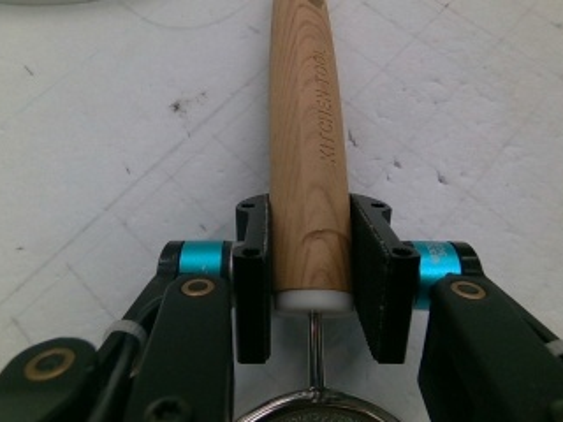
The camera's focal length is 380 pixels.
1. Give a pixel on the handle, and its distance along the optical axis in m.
[308, 159], 0.09 m
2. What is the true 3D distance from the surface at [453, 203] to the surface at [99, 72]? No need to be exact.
0.13 m
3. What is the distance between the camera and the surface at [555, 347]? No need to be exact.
0.06 m
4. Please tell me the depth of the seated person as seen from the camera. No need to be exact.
No seated person in this image
